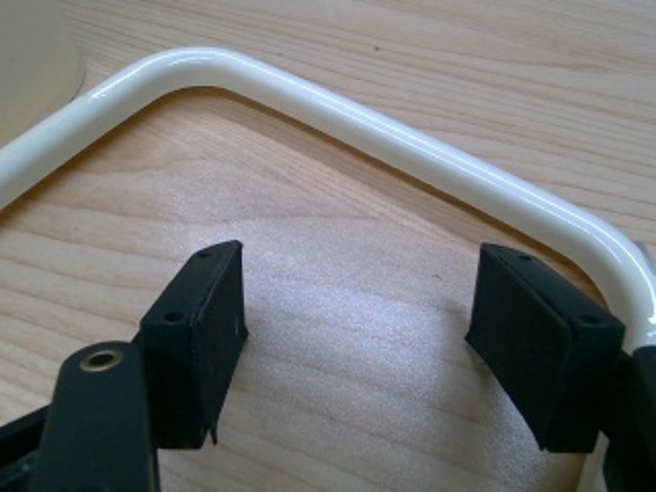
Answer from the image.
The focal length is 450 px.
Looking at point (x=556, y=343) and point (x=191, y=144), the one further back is point (x=191, y=144).
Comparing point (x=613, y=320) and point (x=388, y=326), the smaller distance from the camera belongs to point (x=613, y=320).
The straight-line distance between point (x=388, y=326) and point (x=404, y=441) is 2.6 centimetres.
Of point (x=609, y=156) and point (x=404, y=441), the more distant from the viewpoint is point (x=609, y=156).
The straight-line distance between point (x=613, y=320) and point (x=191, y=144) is 11.9 centimetres.
